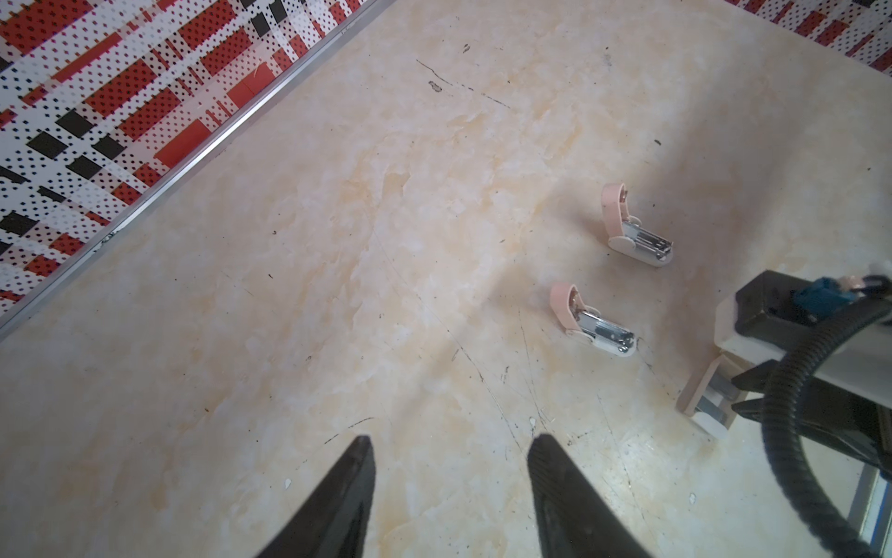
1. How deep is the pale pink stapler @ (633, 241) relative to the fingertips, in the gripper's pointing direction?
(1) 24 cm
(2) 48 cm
1
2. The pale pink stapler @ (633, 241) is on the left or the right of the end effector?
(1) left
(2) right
2
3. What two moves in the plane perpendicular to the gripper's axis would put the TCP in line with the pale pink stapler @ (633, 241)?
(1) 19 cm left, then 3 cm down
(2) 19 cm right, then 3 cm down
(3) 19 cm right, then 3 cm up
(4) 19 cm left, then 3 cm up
2
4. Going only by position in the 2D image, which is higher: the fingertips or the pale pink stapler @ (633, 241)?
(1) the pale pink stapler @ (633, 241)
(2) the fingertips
1
